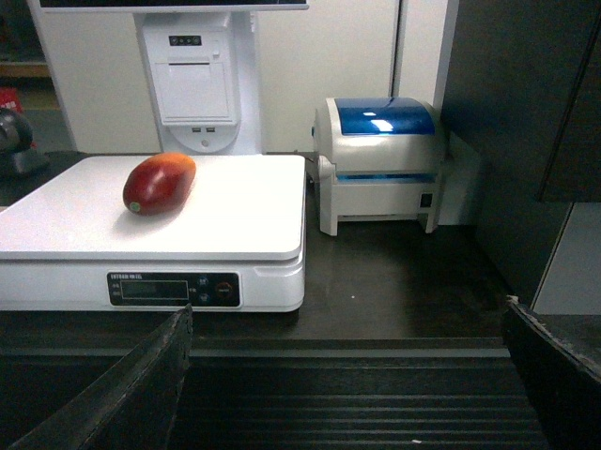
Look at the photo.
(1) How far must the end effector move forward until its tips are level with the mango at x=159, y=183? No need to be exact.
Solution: 29 cm
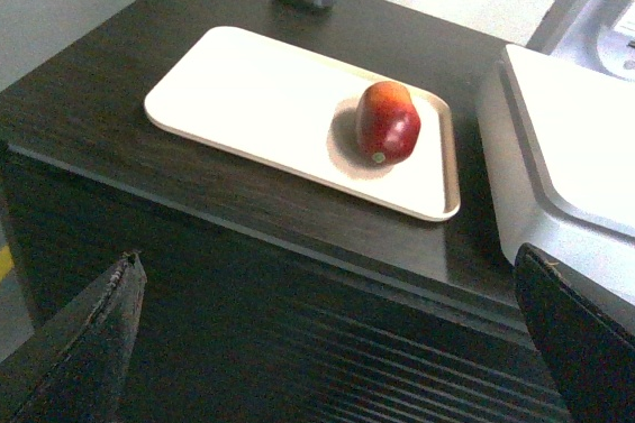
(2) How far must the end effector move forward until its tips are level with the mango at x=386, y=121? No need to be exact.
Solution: 30 cm
